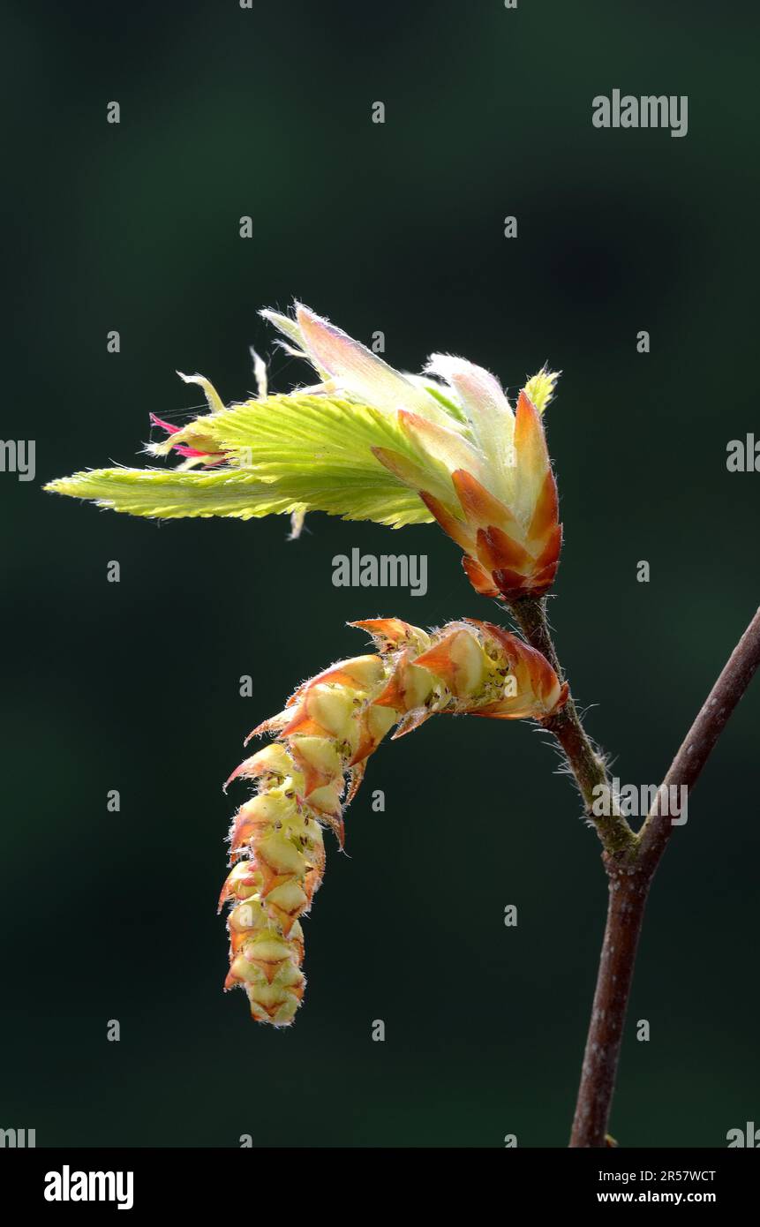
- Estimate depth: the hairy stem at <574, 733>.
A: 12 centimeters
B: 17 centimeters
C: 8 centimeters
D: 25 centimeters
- A
